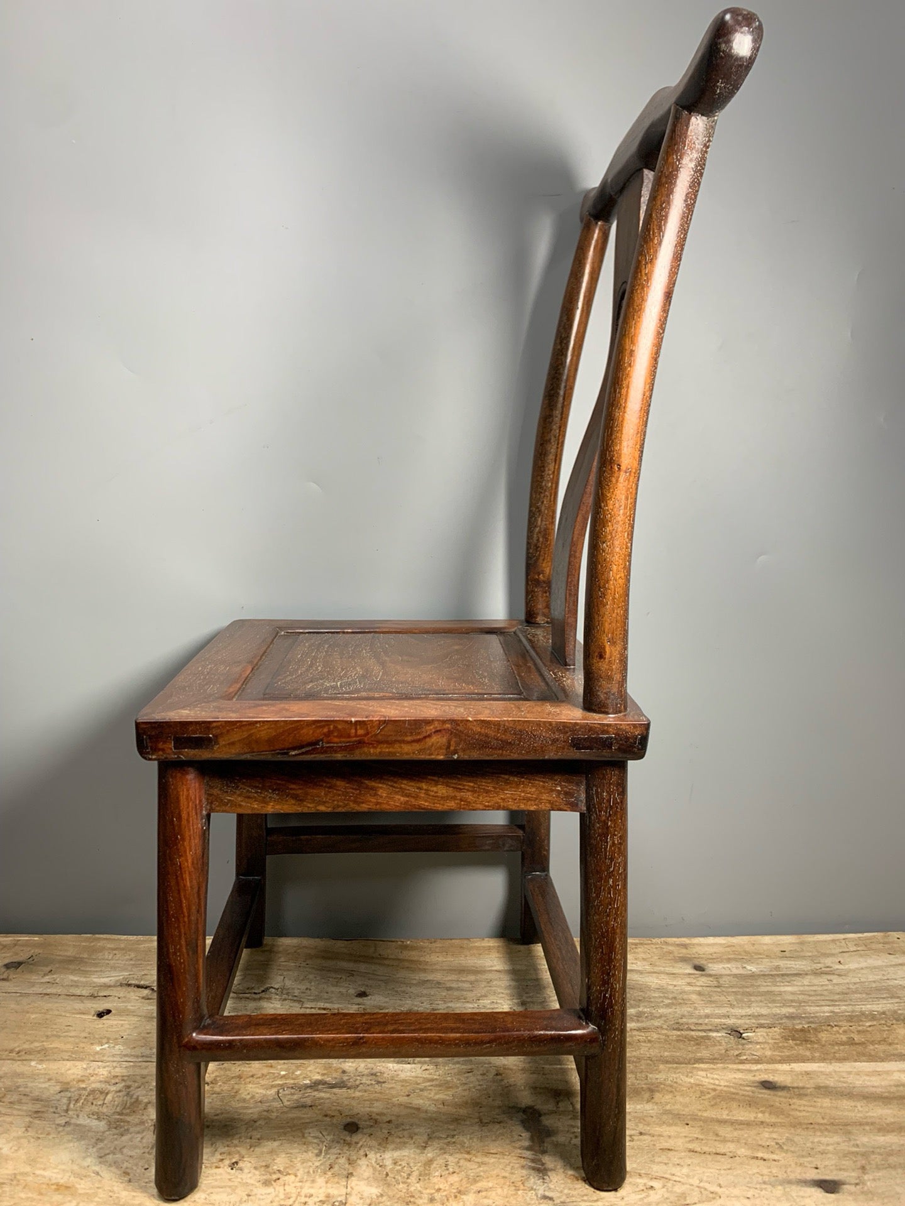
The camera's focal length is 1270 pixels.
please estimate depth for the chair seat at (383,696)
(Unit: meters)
0.796 meters
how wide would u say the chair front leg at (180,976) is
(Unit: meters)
0.026 meters
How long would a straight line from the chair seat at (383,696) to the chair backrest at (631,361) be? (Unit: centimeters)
25.5 centimeters
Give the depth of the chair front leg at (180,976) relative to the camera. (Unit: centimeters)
76.1 centimeters
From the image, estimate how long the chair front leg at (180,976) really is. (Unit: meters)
0.260 meters
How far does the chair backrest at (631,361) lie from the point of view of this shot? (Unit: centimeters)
73.8 centimeters
